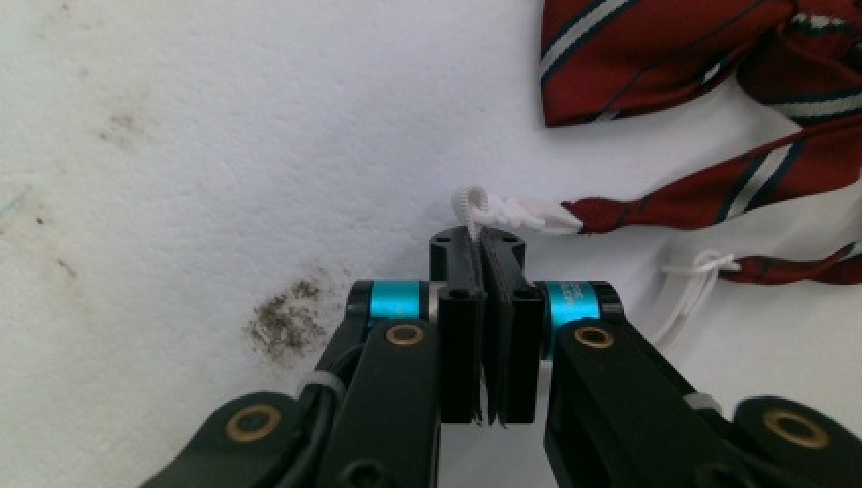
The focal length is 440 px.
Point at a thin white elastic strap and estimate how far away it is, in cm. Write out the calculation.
Location: (690, 277)
Opposite edges: (666, 276), (699, 306)
Span in pixels = sqrt((699 - 666)**2 + (306 - 276)**2) = 45 px
True span ~ 1.2 cm
Distance = focal length * true span / span in pixels = 440 * 1.2 / 45 = 11.7 cm
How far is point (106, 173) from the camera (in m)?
0.124
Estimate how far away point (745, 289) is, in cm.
11.8
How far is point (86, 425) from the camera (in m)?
0.117
